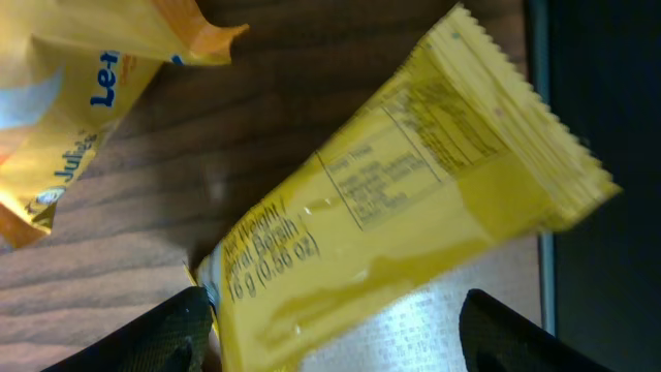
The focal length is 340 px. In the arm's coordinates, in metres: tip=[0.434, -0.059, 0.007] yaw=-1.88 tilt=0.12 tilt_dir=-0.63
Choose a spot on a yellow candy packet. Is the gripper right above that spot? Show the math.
Yellow candy packet: pixel (86, 48)
Going straight down, the gripper lands at: (329, 305)
Offset right in the picture ≈ -0.044 m
Offset up in the picture ≈ 0.067 m
Picture right, in the arm's axes = (cos(yaw), sin(yaw)) = (cos(-1.88), sin(-1.88)) = (-0.304, -0.953)
Picture up, in the arm's axes = (-sin(yaw), cos(yaw)) = (0.953, -0.304)
Move = offset right × picture right + offset up × picture up = -0.044 × (-0.304, -0.953) + 0.067 × (0.953, -0.304) = (0.077, 0.022) m
New position = tip + move = (0.434, -0.059) + (0.077, 0.022) = (0.511, -0.037) m
Length of the move = √(0.077² + 0.022²) = 0.080 m
Lined up (within 0.02 m)? 0.080 ≥ 0.02, so no
